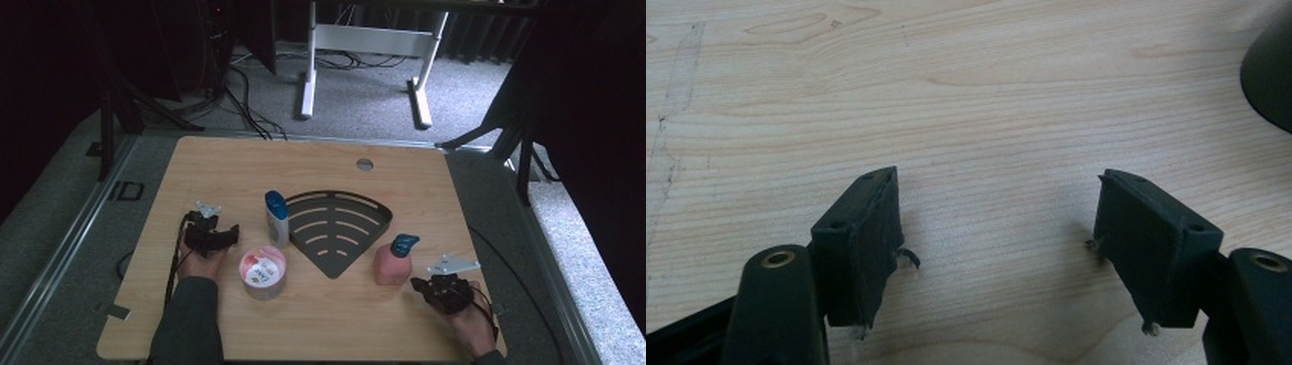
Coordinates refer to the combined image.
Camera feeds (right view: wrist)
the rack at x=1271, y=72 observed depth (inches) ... 5.0
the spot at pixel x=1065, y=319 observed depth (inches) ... 3.7
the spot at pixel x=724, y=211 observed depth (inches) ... 4.3
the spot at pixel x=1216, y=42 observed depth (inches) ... 5.9
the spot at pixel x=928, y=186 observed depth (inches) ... 4.5
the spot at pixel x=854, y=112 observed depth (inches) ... 5.1
